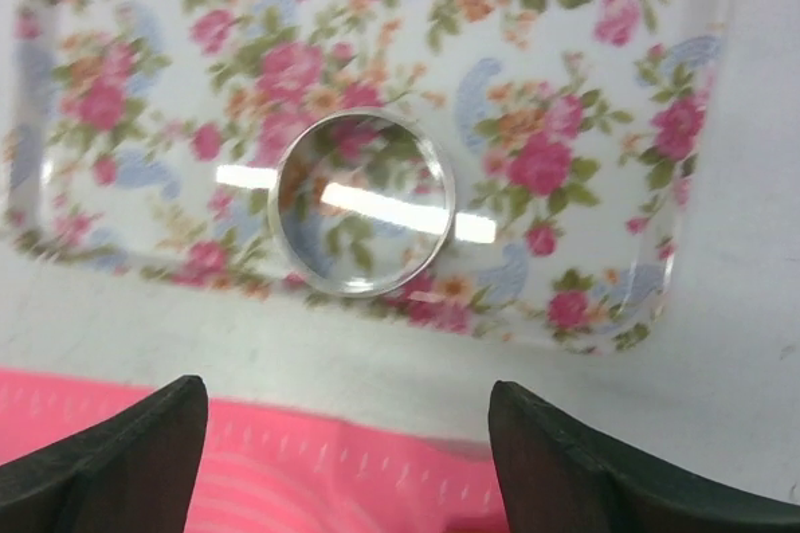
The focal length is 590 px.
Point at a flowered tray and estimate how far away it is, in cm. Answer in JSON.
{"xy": [553, 87], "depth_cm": 23.5}
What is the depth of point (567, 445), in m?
0.10
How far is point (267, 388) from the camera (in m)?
0.27
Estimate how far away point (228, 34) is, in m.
0.26
